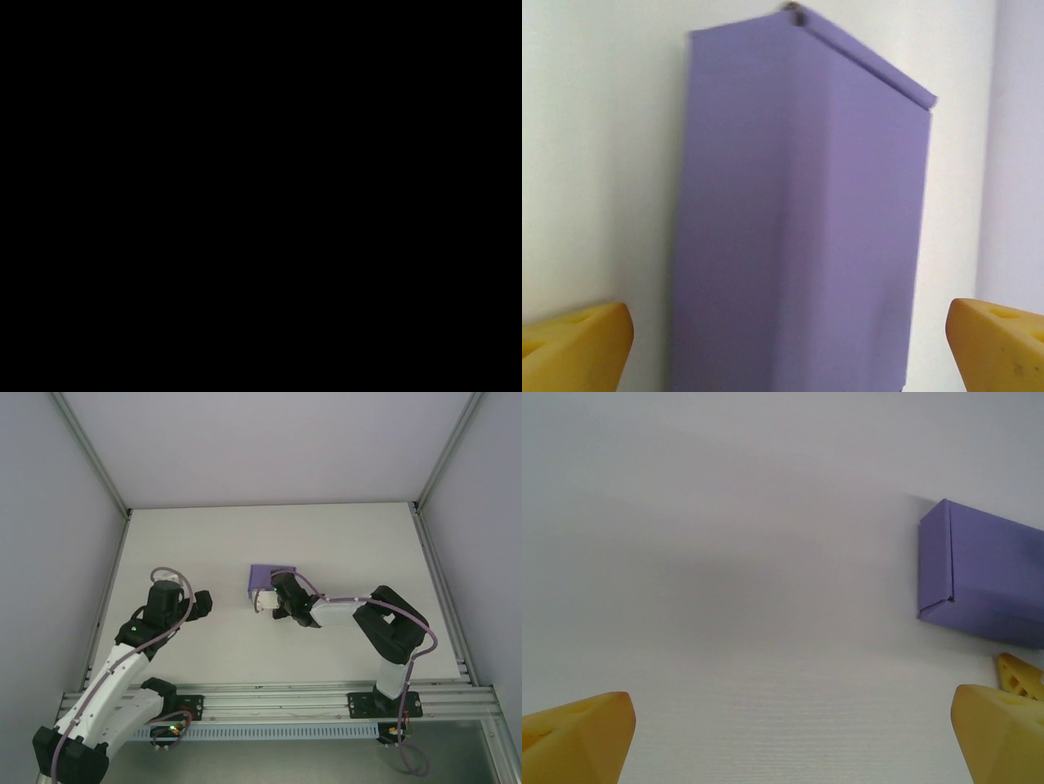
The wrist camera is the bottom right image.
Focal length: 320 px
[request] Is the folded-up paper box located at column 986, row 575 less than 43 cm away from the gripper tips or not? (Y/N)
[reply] Y
